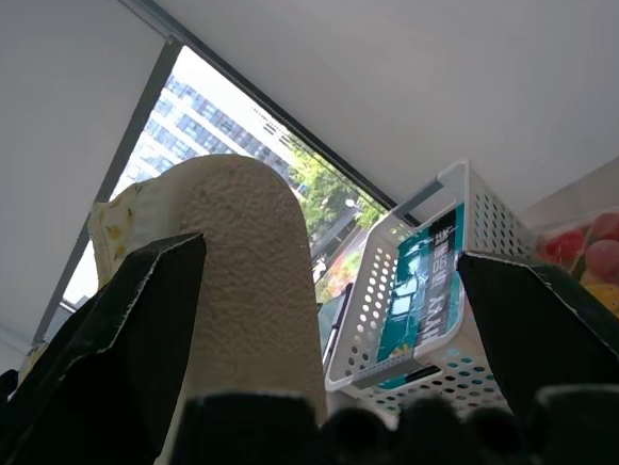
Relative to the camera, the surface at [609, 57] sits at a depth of 21 inches.
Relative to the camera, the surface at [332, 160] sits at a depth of 37 inches.
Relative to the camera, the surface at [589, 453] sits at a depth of 2 inches.
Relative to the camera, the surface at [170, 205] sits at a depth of 4 inches.
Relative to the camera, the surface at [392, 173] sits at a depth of 35 inches.
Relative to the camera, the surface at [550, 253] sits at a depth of 17 inches.
